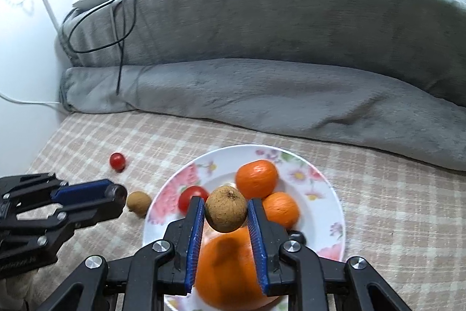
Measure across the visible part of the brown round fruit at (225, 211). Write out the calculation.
True size ≈ 2.7 cm
Endpoints: (225, 185), (225, 233)
Size in pixels = 233 - 185 = 48 px
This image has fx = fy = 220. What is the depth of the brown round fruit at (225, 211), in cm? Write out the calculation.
Depth = focal length × true size / size in pixels = 220 × 2.7 / 48 = 12.4 cm
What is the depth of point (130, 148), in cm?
32.5
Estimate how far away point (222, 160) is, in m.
0.237
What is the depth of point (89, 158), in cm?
33.3
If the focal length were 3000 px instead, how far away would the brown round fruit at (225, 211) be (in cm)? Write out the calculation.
Depth = focal length × true size / size in pixels = 3000 × 2.7 / 48 = 168.8 cm
